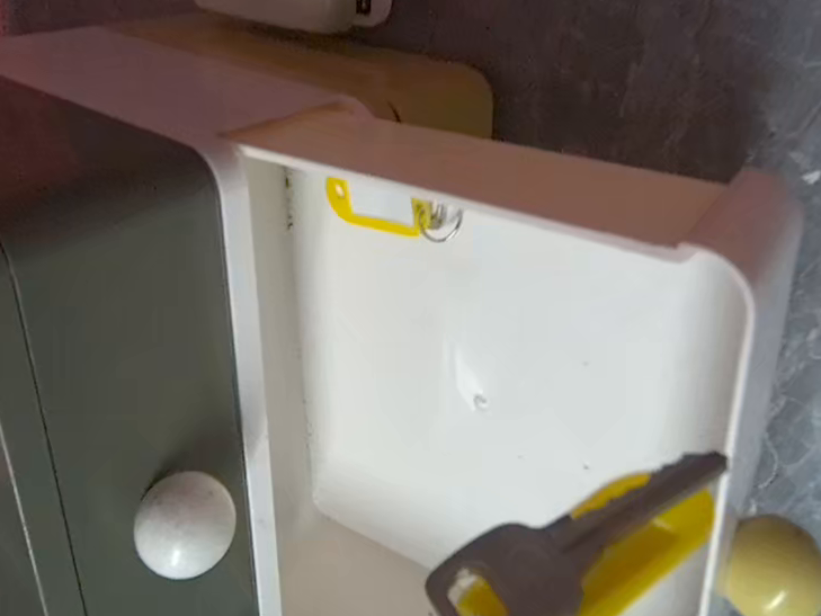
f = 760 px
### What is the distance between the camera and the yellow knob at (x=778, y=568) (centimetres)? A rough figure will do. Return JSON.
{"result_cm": 21}

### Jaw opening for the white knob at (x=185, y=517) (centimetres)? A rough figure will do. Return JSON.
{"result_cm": 3}

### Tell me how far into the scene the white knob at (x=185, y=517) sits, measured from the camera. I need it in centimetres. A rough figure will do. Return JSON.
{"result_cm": 22}

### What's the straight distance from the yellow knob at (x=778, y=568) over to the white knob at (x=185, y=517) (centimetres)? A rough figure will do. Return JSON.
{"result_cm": 17}

